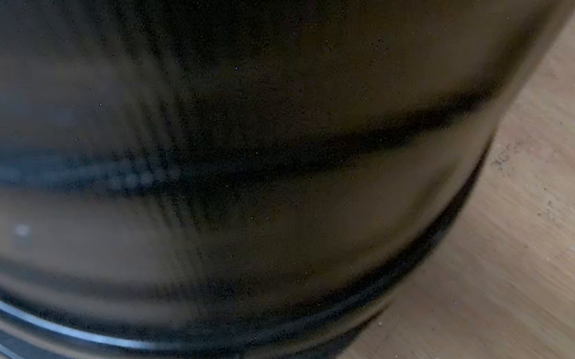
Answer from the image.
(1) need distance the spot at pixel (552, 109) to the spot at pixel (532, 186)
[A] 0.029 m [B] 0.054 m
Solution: B
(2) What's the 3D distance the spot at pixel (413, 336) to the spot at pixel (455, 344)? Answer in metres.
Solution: 0.017 m
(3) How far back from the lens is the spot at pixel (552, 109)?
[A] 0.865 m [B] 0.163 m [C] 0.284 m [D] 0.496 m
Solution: C
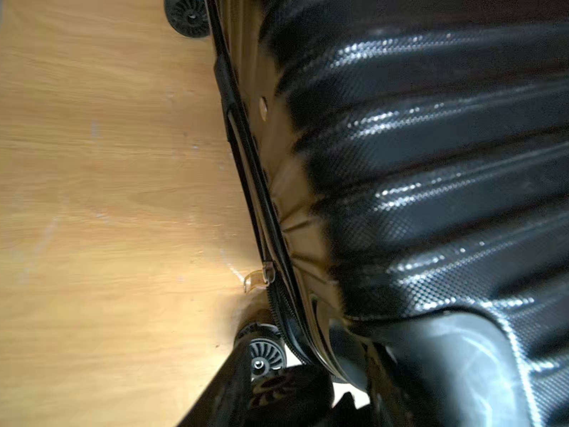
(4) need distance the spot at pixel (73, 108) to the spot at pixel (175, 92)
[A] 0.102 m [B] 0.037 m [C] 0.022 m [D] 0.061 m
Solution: A
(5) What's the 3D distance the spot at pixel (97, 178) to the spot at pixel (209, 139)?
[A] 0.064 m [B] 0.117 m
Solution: B
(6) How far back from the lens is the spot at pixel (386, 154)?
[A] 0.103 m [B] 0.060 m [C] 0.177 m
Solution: B
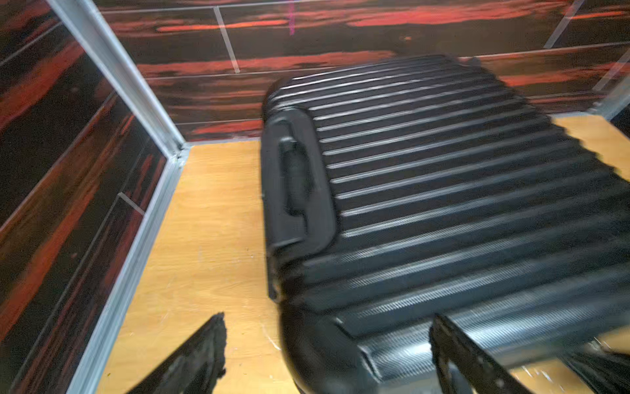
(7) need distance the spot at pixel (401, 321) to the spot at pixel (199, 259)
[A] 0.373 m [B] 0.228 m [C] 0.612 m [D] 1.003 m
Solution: A
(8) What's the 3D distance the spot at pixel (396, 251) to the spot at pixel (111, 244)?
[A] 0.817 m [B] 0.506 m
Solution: B
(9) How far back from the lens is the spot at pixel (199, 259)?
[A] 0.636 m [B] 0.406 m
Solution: B
